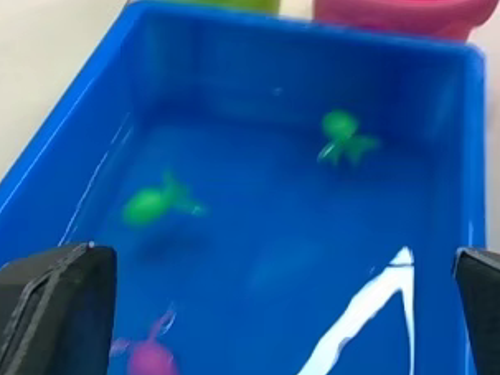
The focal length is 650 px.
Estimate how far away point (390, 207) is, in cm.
34.3
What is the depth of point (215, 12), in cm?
35.7
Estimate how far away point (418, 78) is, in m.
0.350
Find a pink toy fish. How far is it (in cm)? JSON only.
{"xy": [150, 364], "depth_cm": 26.3}
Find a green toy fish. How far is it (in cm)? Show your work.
Location: (340, 124)
Edges: (327, 136), (376, 141)
Size in pixels = sqrt((376 - 327)^2 + (141 - 136)^2) = 49 px
Actual size: about 2.9 cm
Distance = focal length * actual size / size in pixels = 650 * 2.9 / 49 = 38.5 cm
